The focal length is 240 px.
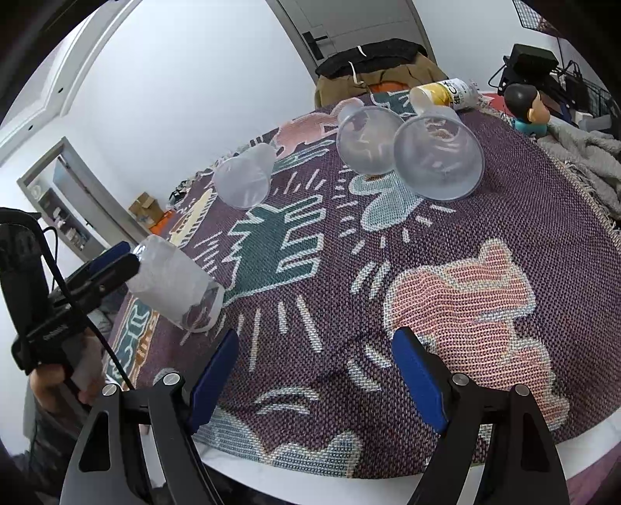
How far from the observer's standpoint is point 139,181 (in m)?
2.018

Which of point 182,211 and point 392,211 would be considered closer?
point 392,211

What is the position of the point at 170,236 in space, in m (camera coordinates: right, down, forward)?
(-0.333, -0.072, 0.482)

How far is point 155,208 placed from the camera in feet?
7.378

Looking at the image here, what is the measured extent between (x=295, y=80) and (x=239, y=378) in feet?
5.993

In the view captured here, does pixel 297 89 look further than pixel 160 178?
No

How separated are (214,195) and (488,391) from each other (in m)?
0.573

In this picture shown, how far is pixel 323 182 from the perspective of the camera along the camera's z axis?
0.318 m

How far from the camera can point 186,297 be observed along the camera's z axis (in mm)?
211

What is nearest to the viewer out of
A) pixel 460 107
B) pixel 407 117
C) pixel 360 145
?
pixel 360 145

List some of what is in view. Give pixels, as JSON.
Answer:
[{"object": "grey cloth", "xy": [586, 155]}, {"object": "doll", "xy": [528, 105]}]

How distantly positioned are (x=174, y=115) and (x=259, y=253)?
82.68 inches

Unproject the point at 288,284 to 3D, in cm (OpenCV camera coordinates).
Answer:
(-2.4, 1.6, 22.4)

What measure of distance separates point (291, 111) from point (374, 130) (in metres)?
1.660

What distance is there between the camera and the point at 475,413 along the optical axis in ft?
0.171

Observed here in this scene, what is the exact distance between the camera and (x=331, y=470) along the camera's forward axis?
0.108 m

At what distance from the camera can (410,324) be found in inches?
5.95

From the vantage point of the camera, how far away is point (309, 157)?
0.398 m
